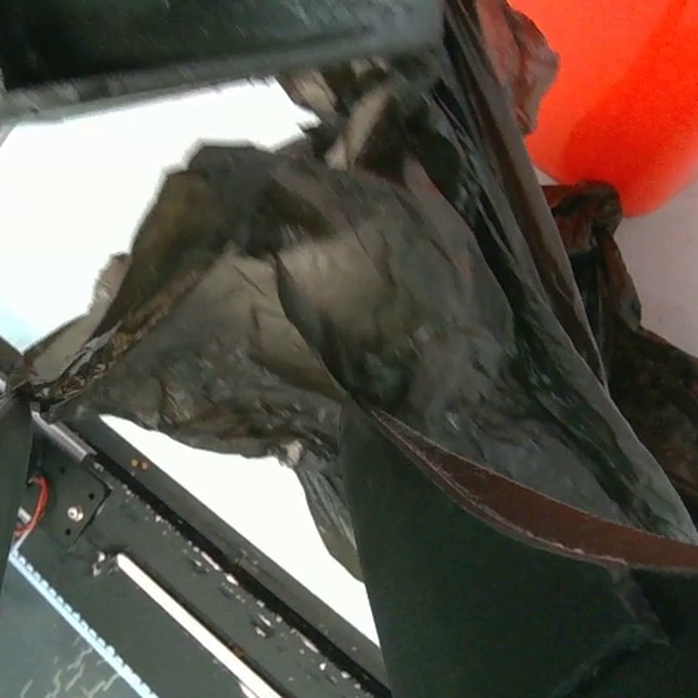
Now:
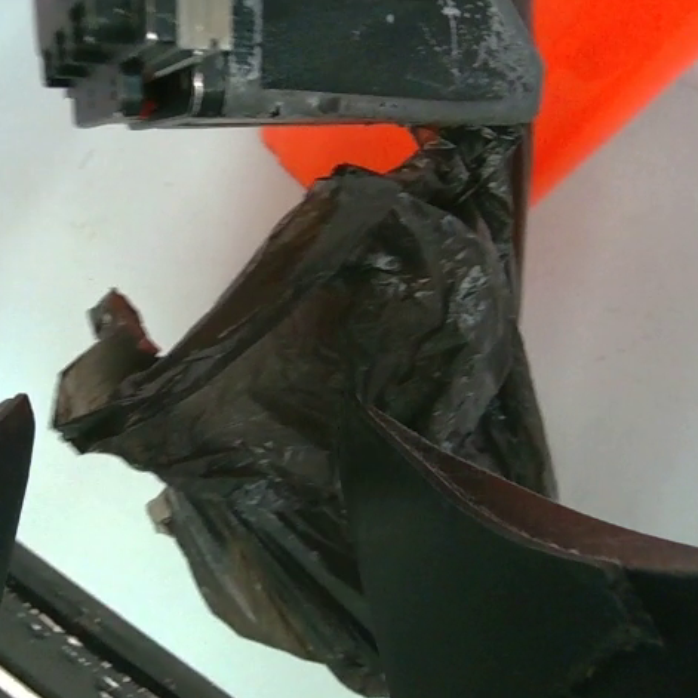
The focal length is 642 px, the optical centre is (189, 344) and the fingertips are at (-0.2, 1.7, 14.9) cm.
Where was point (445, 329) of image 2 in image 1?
[397, 292]
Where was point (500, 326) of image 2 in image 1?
[467, 280]
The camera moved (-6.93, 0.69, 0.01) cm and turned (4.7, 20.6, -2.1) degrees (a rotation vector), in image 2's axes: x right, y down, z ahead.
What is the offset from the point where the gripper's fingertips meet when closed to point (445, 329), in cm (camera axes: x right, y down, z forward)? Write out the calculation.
Same point in image 1: (397, 292)
Lens distortion: small
Corrected for the turn = (397, 292) rotated by (-4.7, -20.6, 2.1) degrees = (160, 350)
Disparity in x = 160 - 445 = -285 px
Pixels from centre = 160 - 189 = -29 px
Depth = (focal length × move right - pixels from centre × move ahead) / disparity = (642 × (-6.93) - (-29) × 0.01) / (-285) = (-4449.06 - (-0.29)) / (-285) = -4448.77 / (-285) = 15.6 cm
Right of the camera = (x - centre x) × depth / focal length = (445 - 189) × 15.6 / 642 = 6.2 cm
Down from the camera = (y - centre y) × depth / focal length = (329 - 344) × 15.6 / 642 = -0.4 cm
Offset = (right, down, depth) - fingertips = (6.2, -0.4, 15.6) - (-0.2, 1.7, 14.9) = (6.4, -2.1, 0.7) cm
Is that point where the fingertips would close? no
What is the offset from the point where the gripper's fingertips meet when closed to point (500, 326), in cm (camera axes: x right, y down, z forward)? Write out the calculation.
Same point in image 1: (467, 280)
Lens distortion: small
Corrected for the turn = (467, 280) rotated by (-4.7, -20.6, 2.1) degrees = (221, 342)
Disparity in x = 221 - 500 = -279 px
Pixels from centre = 221 - 189 = 32 px
Depth = (focal length × move right - pixels from centre × move ahead) / disparity = (642 × (-6.93) - 32 × 0.01) / (-279) = (-4449.06 - 0.32) / (-279) = -4449.38 / (-279) = 15.9 cm
Right of the camera = (x - centre x) × depth / focal length = (500 - 189) × 15.9 / 642 = 7.7 cm
Down from the camera = (y - centre y) × depth / focal length = (326 - 344) × 15.9 / 642 = -0.4 cm
Offset = (right, down, depth) - fingertips = (7.7, -0.4, 15.9) - (-0.2, 1.7, 14.9) = (7.9, -2.1, 1.0) cm
Is that point where the fingertips would close? no
